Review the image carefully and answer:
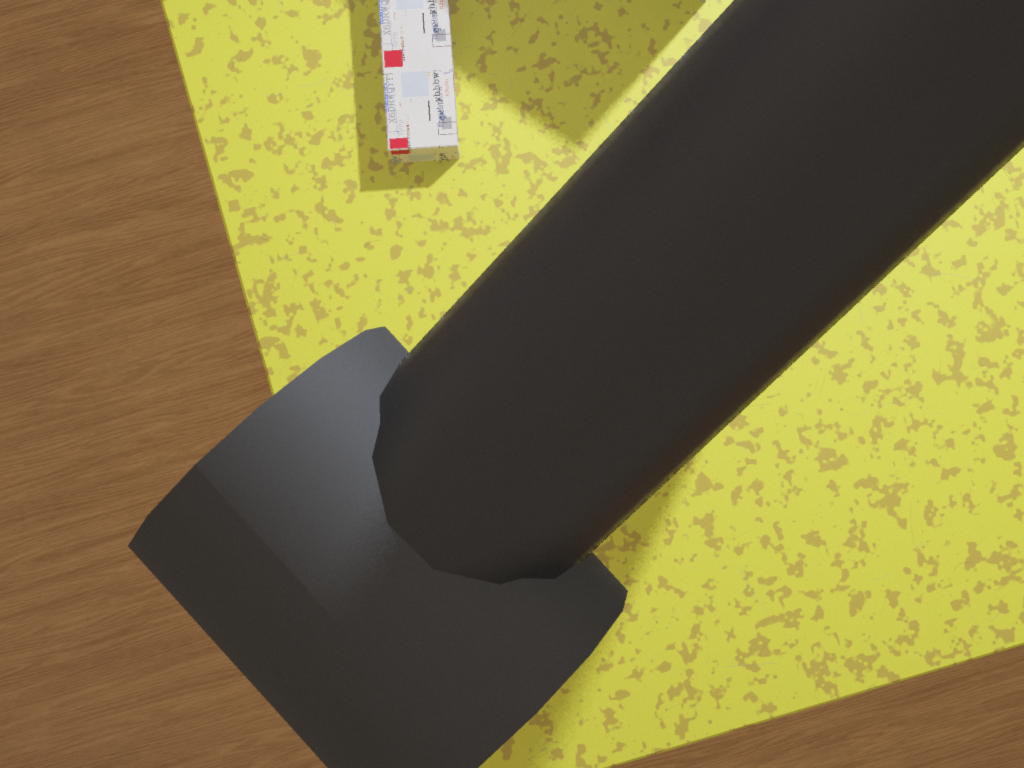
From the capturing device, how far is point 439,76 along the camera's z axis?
875mm

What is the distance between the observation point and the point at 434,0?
878 millimetres

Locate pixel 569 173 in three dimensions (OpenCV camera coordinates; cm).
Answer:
(4.1, -15.0, 91.3)

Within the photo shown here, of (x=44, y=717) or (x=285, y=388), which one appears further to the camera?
(x=44, y=717)

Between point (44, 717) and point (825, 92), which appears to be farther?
point (44, 717)

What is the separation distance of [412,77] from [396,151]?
0.051 m

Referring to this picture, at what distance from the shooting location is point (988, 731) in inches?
70.28

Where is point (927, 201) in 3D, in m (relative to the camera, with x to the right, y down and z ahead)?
(0.082, -0.036, 0.252)

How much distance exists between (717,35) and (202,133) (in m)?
0.714

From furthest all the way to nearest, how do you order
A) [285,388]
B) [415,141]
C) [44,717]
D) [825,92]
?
[44,717]
[415,141]
[285,388]
[825,92]

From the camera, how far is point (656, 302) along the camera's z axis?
25.7 cm

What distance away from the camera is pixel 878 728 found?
1.785 m

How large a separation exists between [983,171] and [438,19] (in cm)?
67.4

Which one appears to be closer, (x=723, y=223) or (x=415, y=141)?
(x=723, y=223)

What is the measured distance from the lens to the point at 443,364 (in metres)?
0.281

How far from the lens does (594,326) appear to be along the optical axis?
10.28 inches

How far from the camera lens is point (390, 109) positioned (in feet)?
2.867

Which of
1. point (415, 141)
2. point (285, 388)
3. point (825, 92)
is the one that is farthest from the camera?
point (415, 141)

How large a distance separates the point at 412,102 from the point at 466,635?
64.7 cm

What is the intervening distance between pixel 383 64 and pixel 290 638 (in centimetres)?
65.4

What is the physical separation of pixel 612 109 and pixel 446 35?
0.427 feet

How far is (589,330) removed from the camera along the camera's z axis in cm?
26.2

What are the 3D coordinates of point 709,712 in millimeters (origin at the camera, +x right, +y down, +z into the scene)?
(138, 230, 894)
